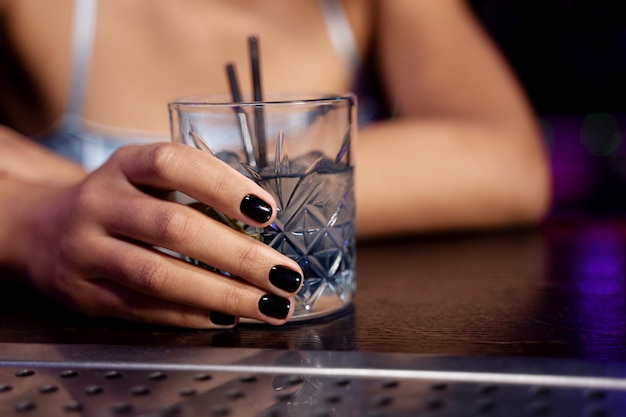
**Question:** wondering how long the glass rim at pixel (x=267, y=99) is
**Answer:** 8.6 cm

**Question:** In this picture, how far from the camera is the black drinking straw at pixel (x=257, y=99)?
**Answer:** 54.5 cm

